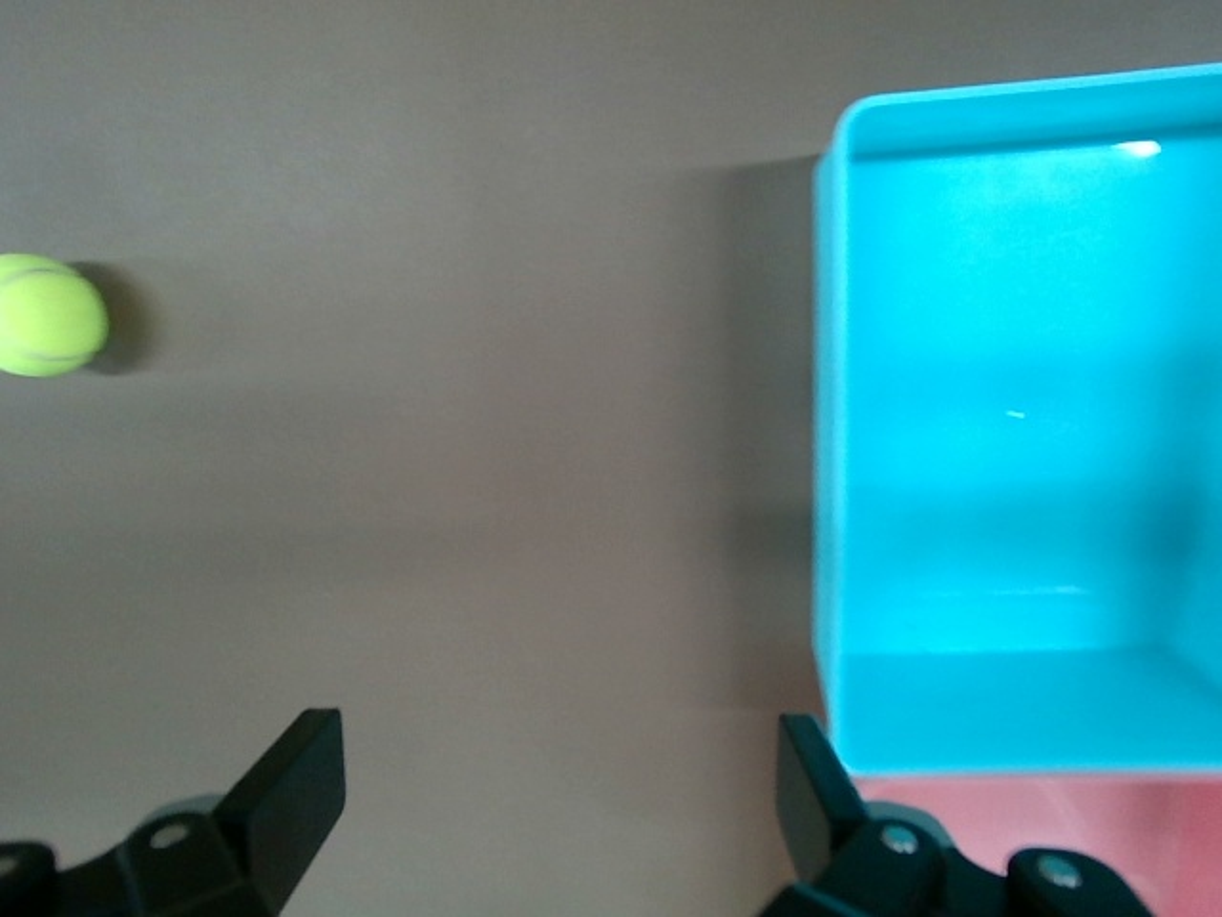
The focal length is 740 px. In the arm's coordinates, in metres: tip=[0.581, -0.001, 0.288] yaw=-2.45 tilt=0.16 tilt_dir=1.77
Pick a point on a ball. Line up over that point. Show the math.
Ball: pixel (48, 316)
Spot straight below the gripper: (628, 440)
Error right in the image ≈ -0.302 m
Error up in the image ≈ 0.080 m
Image right, in the arm's axes = (cos(yaw), sin(yaw)) = (cos(-2.45), sin(-2.45)) = (-0.770, -0.638)
Image up, in the arm's axes = (-sin(yaw), cos(yaw)) = (0.638, -0.770)
Move = error right × image right + error up × image up = -0.302 × (-0.770, -0.638) + 0.080 × (0.638, -0.770) = (0.284, 0.131) m
Goal = tip + move = (0.581, -0.001) + (0.284, 0.131) = (0.865, 0.130) m
Distance to move = √(0.284² + 0.131²) = 0.313 m
Lined up already (within 0.02 m)? 0.313 ≥ 0.02, so no
